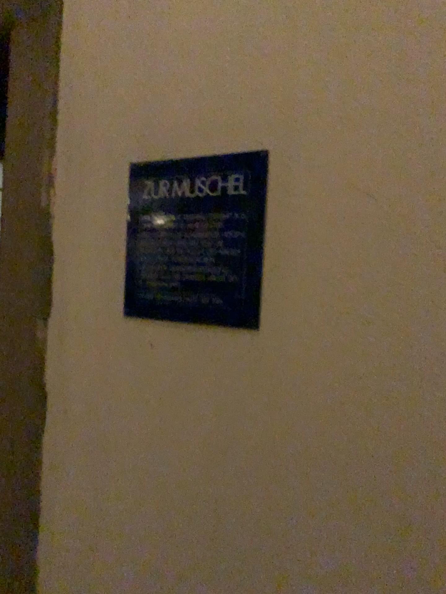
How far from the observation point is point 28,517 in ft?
3.53

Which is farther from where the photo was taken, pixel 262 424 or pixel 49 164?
pixel 49 164

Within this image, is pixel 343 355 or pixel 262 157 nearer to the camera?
pixel 343 355

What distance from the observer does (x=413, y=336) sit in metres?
0.66

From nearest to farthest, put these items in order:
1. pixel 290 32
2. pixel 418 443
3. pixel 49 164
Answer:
1. pixel 418 443
2. pixel 290 32
3. pixel 49 164

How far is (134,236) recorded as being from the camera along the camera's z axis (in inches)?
35.6

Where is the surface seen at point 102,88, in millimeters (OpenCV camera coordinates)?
(-228, -385, 952)

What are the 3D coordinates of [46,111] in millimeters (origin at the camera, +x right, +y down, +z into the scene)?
(-373, -381, 1062)

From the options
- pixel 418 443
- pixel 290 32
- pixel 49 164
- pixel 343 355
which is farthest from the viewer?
pixel 49 164

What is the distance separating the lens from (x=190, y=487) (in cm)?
83

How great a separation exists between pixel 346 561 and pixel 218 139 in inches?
26.1

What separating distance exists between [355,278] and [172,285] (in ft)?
1.03

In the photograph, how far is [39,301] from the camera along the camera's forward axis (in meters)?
1.03

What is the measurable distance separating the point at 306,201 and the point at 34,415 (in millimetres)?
725

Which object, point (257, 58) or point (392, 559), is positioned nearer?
point (392, 559)

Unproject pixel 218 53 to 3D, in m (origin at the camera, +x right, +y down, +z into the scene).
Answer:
(-0.01, -0.39, 0.82)

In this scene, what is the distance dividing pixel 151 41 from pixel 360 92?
0.41m

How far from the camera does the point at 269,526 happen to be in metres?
0.76

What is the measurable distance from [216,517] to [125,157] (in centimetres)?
64

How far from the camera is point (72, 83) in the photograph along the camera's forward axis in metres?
0.99

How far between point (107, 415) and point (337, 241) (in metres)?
0.53

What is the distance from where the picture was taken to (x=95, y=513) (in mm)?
947

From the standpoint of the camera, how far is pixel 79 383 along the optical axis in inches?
38.3
